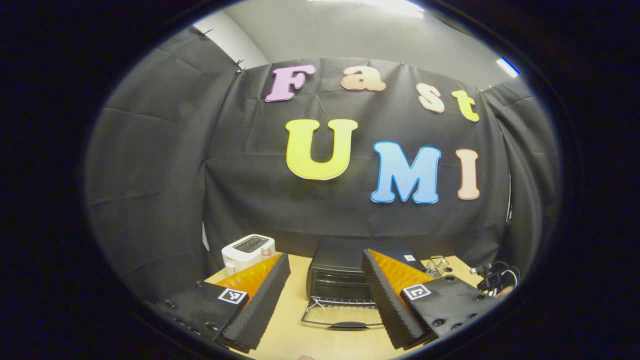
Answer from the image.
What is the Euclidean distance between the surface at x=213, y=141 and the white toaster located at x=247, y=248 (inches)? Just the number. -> 30.2
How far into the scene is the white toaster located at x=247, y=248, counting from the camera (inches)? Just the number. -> 19.8
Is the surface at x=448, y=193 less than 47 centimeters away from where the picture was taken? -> No.
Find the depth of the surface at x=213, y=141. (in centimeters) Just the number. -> 81.1
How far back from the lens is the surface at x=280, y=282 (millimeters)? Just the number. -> 108
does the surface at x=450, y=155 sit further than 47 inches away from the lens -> No.
